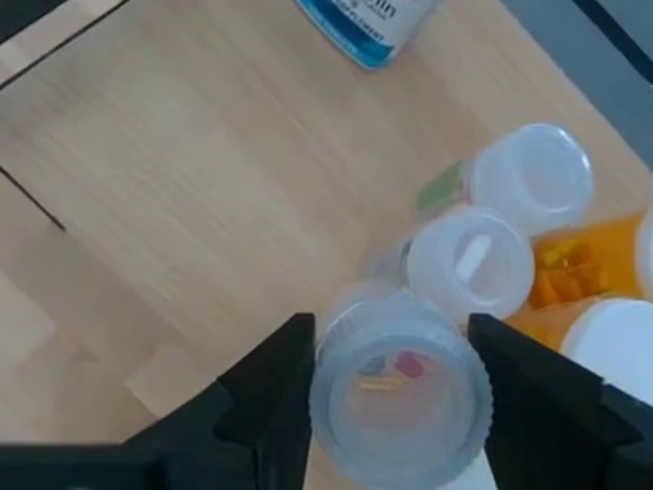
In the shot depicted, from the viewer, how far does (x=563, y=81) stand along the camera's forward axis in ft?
0.759

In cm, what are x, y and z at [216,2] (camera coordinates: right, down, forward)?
(-4.1, -9.1, 19.8)

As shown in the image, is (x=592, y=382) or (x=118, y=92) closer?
(x=592, y=382)

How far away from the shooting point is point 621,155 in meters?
0.233

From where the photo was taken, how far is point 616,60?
1.425 m

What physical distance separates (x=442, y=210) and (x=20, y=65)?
151 millimetres

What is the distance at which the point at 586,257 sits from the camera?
0.629ft

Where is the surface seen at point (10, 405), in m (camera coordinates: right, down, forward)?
(-0.173, 0.088, 0.287)

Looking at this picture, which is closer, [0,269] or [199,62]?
[199,62]

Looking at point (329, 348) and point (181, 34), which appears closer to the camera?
point (329, 348)

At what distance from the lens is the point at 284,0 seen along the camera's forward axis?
20.4 cm

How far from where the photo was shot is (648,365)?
13.7 cm

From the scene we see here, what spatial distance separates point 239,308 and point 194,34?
4.01 inches

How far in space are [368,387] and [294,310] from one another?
0.091 meters

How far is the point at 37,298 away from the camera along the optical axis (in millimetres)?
299

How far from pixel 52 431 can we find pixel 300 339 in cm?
26.1

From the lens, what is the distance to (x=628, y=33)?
57.00 inches
